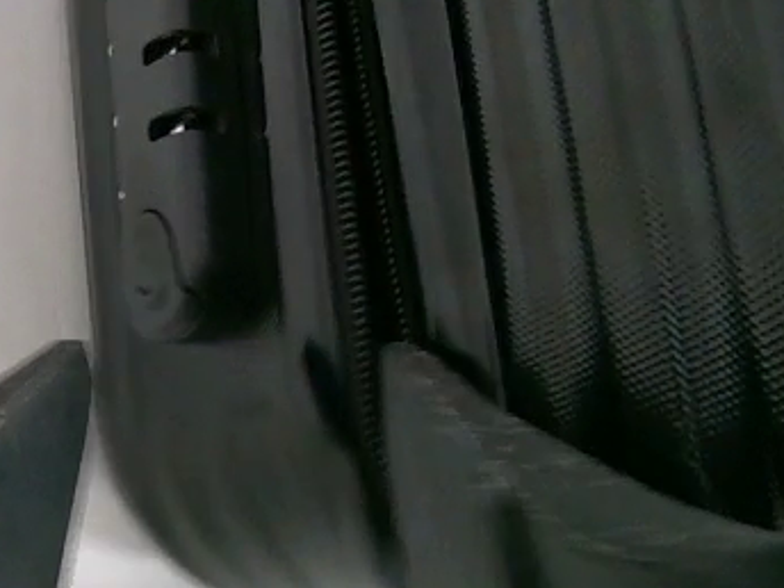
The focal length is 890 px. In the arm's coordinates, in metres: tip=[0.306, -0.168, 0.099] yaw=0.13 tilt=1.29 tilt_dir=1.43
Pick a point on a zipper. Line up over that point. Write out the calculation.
Zipper: at (370, 249)
Where the gripper would land: (233, 358)
Error right in the image ≈ 0.002 m
Error up in the image ≈ 0.013 m
Image right, in the arm's axes = (cos(yaw), sin(yaw)) = (cos(0.13), sin(0.13)) = (0.992, 0.130)
Image up, in the arm's axes = (-sin(yaw), cos(yaw)) = (-0.130, 0.992)
Move = error right × image right + error up × image up = 0.002 × (0.992, 0.130) + 0.013 × (-0.130, 0.992) = (0.000, 0.013) m
Target = tip + move = (0.306, -0.168) + (0.000, 0.013) = (0.306, -0.155) m
Length of the move = √(0.000² + 0.013²) = 0.013 m
Lined up before moving (within 0.02 m)? 0.013 < 0.02, so yes
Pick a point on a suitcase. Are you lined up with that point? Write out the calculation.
Suitcase: at (532, 99)
Where the gripper would land: (233, 358)
Error right in the image ≈ 0.001 m
Error up in the image ≈ 0.026 m
Image right, in the arm's axes = (cos(yaw), sin(yaw)) = (cos(0.13), sin(0.13)) = (0.992, 0.130)
Image up, in the arm's axes = (-sin(yaw), cos(yaw)) = (-0.130, 0.992)
Move = error right × image right + error up × image up = 0.001 × (0.992, 0.130) + 0.026 × (-0.130, 0.992) = (-0.002, 0.026) m
Target = tip + move = (0.306, -0.168) + (-0.002, 0.026) = (0.304, -0.142) m
Length of the move = √((-0.002)² + 0.026²) = 0.026 m
Lined up (within 0.02 m)? 0.026 ≥ 0.02, so no
